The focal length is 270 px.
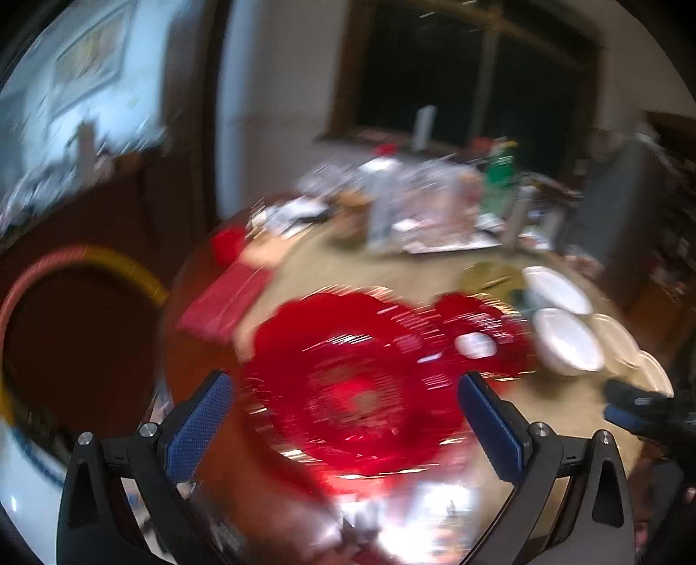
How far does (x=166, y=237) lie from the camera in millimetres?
1095

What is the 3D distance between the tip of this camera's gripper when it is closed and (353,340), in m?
0.15

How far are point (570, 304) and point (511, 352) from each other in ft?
0.81

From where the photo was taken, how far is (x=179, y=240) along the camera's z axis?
3.992ft

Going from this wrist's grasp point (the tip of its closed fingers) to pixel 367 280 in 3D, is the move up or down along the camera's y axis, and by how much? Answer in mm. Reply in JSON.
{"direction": "up", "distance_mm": 59}

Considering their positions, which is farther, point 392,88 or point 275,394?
point 392,88

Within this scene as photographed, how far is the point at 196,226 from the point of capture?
140.3 centimetres

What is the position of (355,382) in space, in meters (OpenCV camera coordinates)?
(0.010, 0.087, 0.253)

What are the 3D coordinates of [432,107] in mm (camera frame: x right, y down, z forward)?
(549, -1180, 1328)

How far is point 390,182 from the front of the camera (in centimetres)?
41.5

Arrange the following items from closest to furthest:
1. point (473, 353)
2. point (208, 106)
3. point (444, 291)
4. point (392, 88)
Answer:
point (473, 353) < point (444, 291) < point (208, 106) < point (392, 88)

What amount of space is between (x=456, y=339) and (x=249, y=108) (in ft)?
5.83

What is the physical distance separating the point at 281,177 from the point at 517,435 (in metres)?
1.83

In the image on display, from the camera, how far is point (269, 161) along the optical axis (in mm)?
1568

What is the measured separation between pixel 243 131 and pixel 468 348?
5.918ft

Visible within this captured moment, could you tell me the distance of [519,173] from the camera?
1.30m

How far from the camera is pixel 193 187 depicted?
126.1 cm

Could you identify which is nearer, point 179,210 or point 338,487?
point 338,487

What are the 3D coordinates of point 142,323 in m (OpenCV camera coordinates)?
(-0.817, 0.117, 0.847)

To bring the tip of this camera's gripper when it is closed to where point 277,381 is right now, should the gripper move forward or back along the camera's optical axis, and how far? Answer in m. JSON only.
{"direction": "forward", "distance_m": 0.096}

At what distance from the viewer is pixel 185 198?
3.980 feet

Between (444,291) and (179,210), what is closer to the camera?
(444,291)

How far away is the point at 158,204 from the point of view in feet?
3.22

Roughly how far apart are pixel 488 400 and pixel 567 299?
1.675 feet

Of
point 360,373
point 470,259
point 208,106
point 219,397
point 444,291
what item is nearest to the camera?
point 219,397

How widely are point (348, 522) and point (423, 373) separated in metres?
0.17

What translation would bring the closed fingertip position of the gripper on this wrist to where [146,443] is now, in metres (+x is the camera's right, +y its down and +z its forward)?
(-0.060, 0.010, -0.076)
